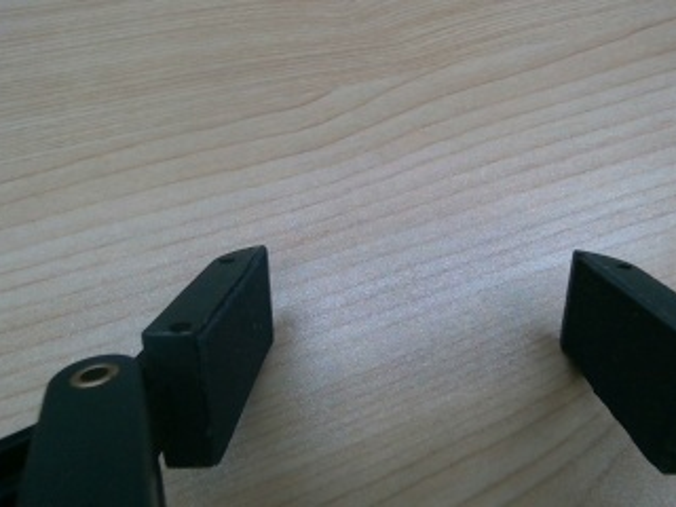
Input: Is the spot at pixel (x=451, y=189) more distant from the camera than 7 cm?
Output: Yes
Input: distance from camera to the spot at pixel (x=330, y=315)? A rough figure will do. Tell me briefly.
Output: About 11 cm.
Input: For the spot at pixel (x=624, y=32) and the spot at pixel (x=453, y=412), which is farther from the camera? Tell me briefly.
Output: The spot at pixel (x=624, y=32), I'd say.
